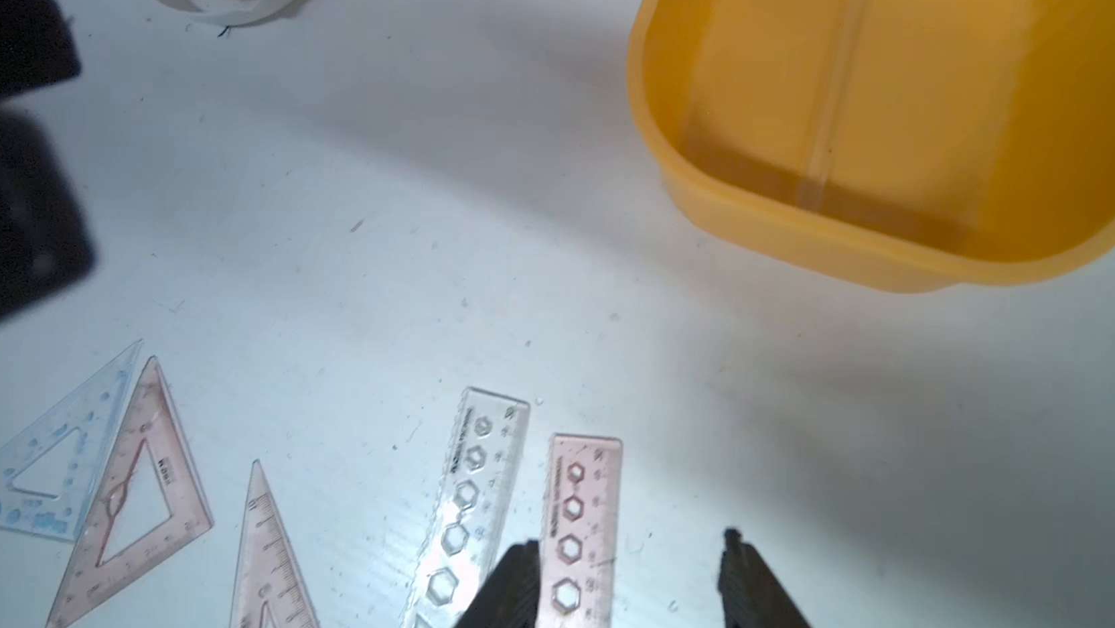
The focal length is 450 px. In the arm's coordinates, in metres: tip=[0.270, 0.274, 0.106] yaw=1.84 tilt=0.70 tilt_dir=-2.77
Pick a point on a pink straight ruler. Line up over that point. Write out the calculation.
Pink straight ruler: pixel (596, 503)
Going straight down, the gripper lands at: (646, 495)
Error right in the picture: about -0.021 m
Error up in the picture: about -0.004 m
Picture right, in the arm's axes = (cos(yaw), sin(yaw)) = (cos(1.84), sin(1.84)) = (-0.266, 0.964)
Picture up, in the arm's axes = (-sin(yaw), cos(yaw)) = (-0.964, -0.266)
Move = error right * picture right + error up * picture up = -0.021 * (-0.266, 0.964) + (-0.004) * (-0.964, -0.266) = (0.009, -0.019) m
New position = tip + move = (0.270, 0.274) + (0.009, -0.019) = (0.279, 0.255) m
Distance to move = sqrt(0.009^2 + (-0.019)^2) = 0.021 m
Lined up to begin with (within 0.02 m)? 0.021 >= 0.02, so no
